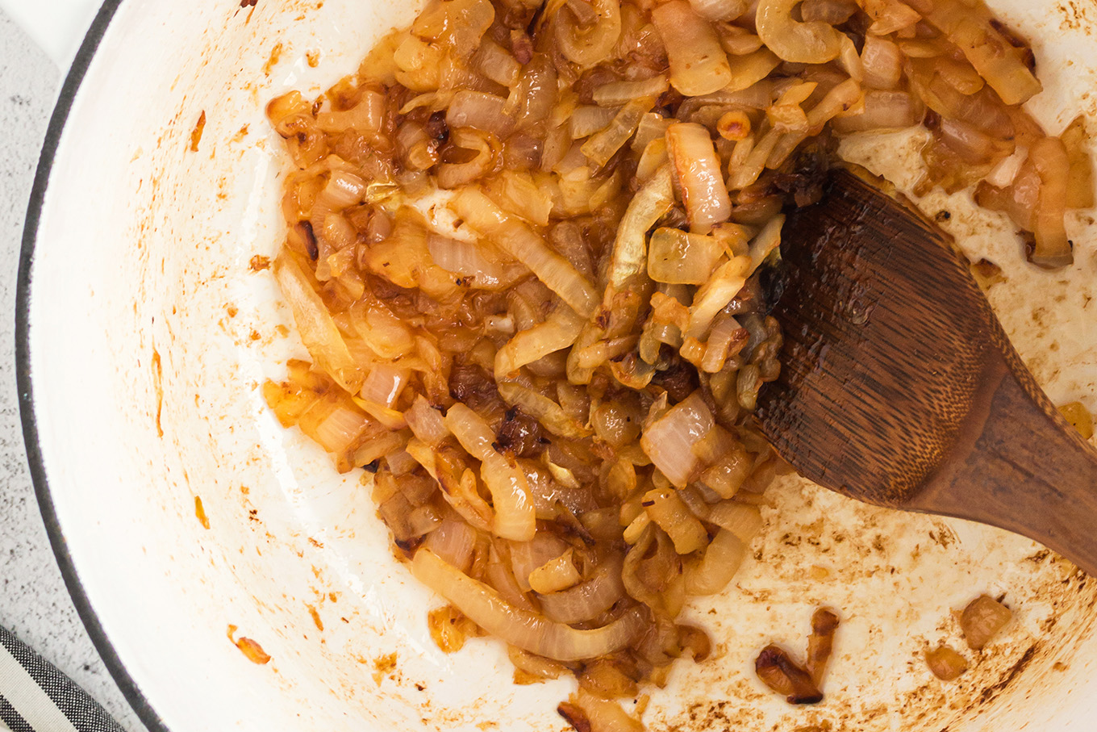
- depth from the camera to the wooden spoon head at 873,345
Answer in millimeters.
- 381 millimeters
